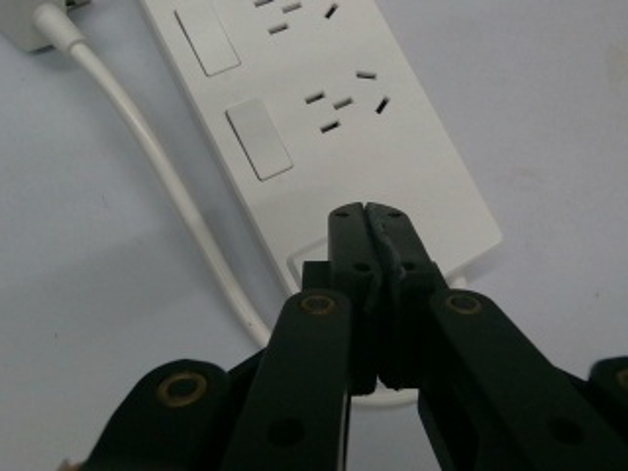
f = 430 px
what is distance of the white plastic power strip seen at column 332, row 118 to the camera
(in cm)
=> ~16.3 cm
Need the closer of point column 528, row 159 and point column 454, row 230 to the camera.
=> Point column 454, row 230
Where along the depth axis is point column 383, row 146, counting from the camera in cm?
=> ~16.4 cm
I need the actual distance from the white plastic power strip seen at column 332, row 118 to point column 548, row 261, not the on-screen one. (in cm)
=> ~12.0 cm
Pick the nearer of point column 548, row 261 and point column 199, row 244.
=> Point column 199, row 244
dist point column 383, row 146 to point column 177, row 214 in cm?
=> ~8.6 cm
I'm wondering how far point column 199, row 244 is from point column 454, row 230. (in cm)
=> ~9.6 cm
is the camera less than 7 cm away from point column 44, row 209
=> No
